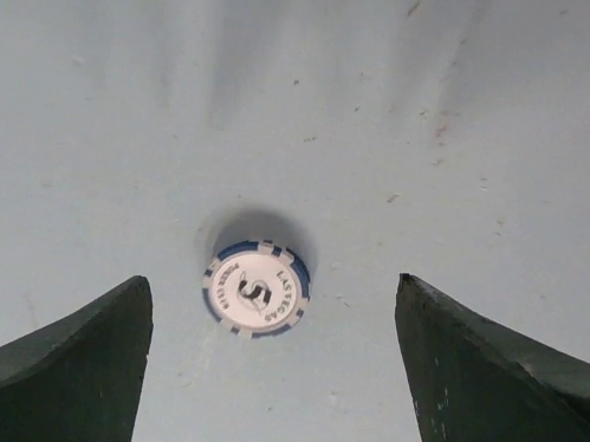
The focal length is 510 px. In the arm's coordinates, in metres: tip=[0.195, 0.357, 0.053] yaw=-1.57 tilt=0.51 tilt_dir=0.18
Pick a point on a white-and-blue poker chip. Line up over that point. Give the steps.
White-and-blue poker chip: pixel (254, 285)
Going straight down, the gripper lands at: (285, 230)
Offset right in the image ≈ -0.011 m
Offset up in the image ≈ -0.019 m
Image right, in the arm's axes = (cos(yaw), sin(yaw)) = (cos(-1.57), sin(-1.57)) = (0.001, -1.000)
Image up, in the arm's axes = (-sin(yaw), cos(yaw)) = (1.000, 0.001)
Move = offset right · image right + offset up · image up = -0.011 · (0.001, -1.000) + (-0.019) · (1.000, 0.001) = (-0.019, 0.011) m
Goal = tip + move = (0.195, 0.357) + (-0.019, 0.011) = (0.176, 0.368) m
Distance to move = √((-0.019)² + 0.011²) = 0.022 m
Lined up before moving (within 0.02 m)? 0.022 ≥ 0.02, so no
